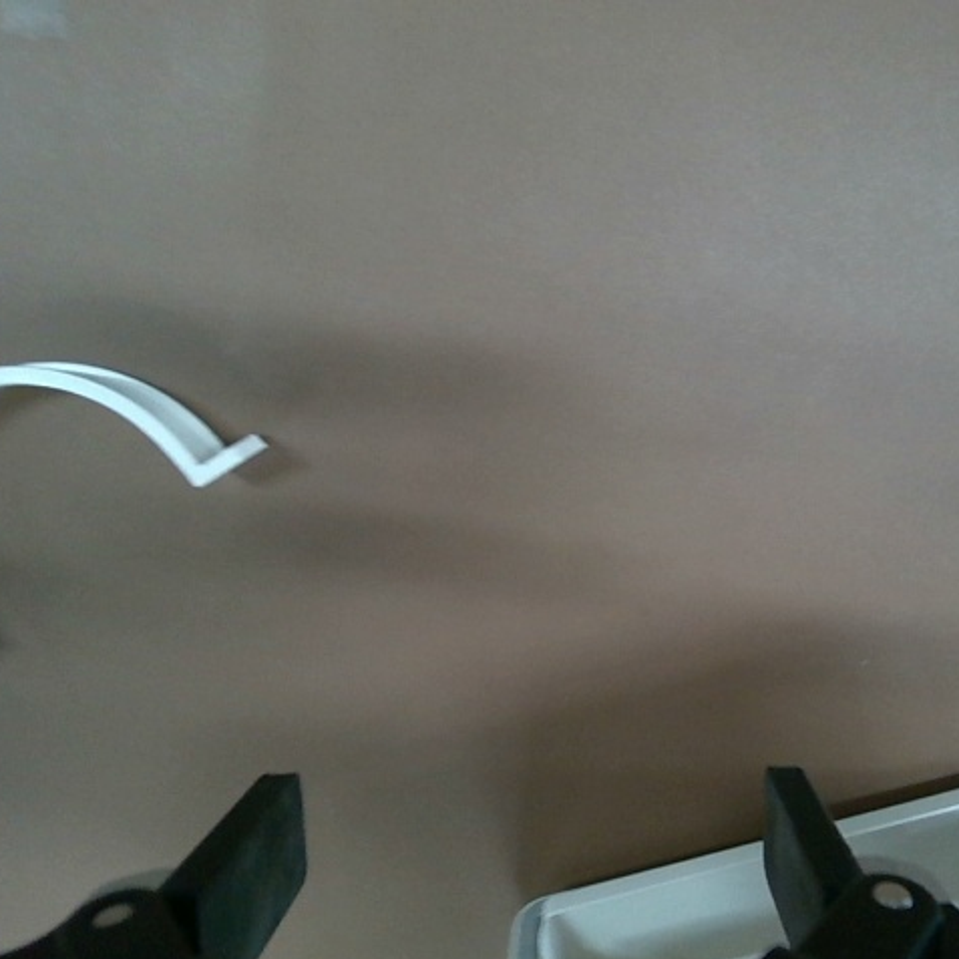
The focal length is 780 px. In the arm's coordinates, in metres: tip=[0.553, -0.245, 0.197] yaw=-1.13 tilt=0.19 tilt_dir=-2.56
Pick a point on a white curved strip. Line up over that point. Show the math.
White curved strip: pixel (79, 385)
Going straight down, the gripper lands at: (552, 506)
Error right in the picture ≈ -0.193 m
Error up in the picture ≈ 0.064 m
Picture right, in the arm's axes = (cos(yaw), sin(yaw)) = (cos(-1.13), sin(-1.13)) = (0.427, -0.904)
Picture up, in the arm's axes = (-sin(yaw), cos(yaw)) = (0.904, 0.427)
Move = error right * picture right + error up * picture up = -0.193 * (0.427, -0.904) + 0.064 * (0.904, 0.427) = (-0.025, 0.202) m
New position = tip + move = (0.553, -0.245) + (-0.025, 0.202) = (0.528, -0.043) m
Distance to move = sqrt((-0.025)^2 + 0.202^2) = 0.204 m
Already lined up (within 0.02 m)? 0.204 >= 0.02, so no
